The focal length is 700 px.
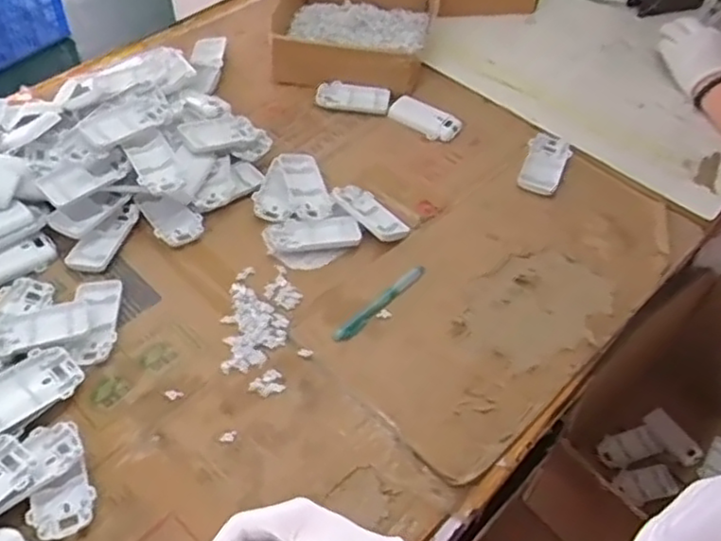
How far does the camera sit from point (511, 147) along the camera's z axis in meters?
0.84

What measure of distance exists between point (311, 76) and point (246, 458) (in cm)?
51.3

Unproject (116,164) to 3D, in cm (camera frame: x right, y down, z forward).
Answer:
(-26.1, -11.4, 74.6)

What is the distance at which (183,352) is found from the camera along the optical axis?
65.6 centimetres

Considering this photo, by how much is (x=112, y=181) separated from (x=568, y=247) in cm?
48.9

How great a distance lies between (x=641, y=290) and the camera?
0.71 meters

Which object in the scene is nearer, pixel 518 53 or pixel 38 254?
pixel 38 254

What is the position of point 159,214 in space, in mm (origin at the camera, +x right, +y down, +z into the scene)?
(-218, -61, 755)

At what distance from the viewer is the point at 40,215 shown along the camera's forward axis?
2.353ft

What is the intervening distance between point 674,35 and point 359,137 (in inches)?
17.92

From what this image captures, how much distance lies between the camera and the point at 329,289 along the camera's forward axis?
0.70 metres

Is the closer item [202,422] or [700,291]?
[202,422]

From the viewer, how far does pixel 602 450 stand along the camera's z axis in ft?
3.29

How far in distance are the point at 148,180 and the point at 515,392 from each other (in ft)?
1.39

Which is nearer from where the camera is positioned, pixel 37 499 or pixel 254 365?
pixel 37 499

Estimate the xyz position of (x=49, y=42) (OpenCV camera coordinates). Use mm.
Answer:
(-893, -657, 2000)

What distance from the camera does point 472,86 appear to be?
35.76 inches

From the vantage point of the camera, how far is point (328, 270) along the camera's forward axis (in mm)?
716

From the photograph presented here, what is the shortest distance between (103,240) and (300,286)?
210 mm

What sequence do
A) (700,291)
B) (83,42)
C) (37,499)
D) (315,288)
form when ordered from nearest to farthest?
(37,499)
(315,288)
(700,291)
(83,42)

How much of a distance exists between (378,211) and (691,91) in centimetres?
44.7

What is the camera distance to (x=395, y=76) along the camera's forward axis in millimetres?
871

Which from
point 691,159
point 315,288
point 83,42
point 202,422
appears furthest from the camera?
point 83,42
